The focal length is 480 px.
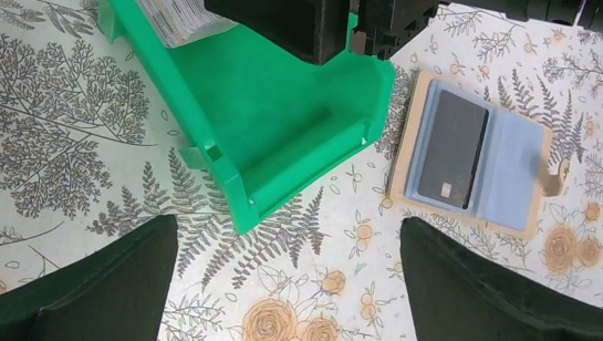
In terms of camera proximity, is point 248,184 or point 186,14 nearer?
point 186,14

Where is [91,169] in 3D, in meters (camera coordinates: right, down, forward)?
(-0.127, 0.000, 0.285)

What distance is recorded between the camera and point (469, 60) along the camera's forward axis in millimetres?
400

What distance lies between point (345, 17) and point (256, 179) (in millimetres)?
138

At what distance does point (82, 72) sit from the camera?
28.2cm

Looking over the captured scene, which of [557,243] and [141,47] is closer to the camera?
[141,47]

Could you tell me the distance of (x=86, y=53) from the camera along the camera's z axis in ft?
0.93

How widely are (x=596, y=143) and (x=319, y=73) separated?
1.011 feet

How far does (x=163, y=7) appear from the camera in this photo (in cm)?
23.7

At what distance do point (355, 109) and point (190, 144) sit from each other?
0.11 metres

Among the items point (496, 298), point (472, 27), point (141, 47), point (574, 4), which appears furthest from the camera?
point (472, 27)

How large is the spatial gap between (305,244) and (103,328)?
0.827ft

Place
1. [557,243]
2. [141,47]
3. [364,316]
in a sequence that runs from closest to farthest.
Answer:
[141,47] < [364,316] < [557,243]

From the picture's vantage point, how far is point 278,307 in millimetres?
333

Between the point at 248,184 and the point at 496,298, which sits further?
the point at 248,184

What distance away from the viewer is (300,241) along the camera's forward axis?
33.9 centimetres

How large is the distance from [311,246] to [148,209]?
0.12 meters

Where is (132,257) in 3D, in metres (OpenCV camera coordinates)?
(-0.039, 0.020, 0.109)

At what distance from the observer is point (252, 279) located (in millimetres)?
325

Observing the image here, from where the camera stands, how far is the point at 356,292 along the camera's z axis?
0.36m

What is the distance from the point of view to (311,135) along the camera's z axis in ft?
1.05

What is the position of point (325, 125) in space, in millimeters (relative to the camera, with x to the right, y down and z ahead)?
(16, -30, 325)

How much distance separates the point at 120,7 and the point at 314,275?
21.8cm
